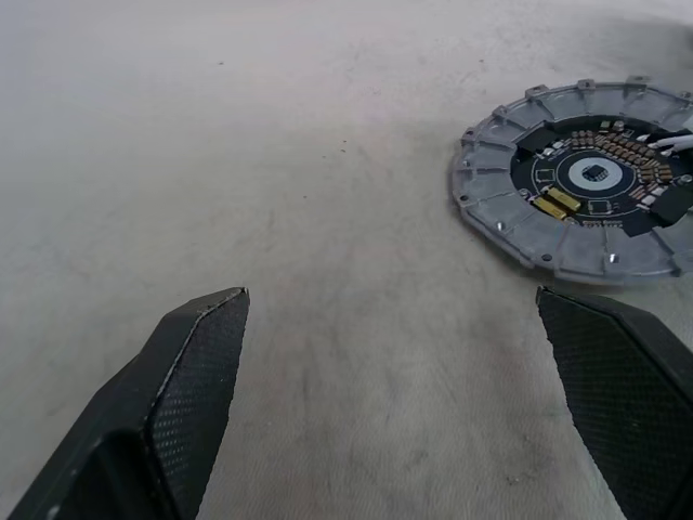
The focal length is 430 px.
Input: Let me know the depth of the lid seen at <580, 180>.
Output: 12.4 cm
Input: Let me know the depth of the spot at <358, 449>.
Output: 8.9 cm
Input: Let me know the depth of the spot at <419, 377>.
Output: 9.9 cm
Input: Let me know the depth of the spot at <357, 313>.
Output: 10.9 cm
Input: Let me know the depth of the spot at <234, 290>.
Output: 9.8 cm
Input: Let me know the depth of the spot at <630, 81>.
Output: 13.7 cm
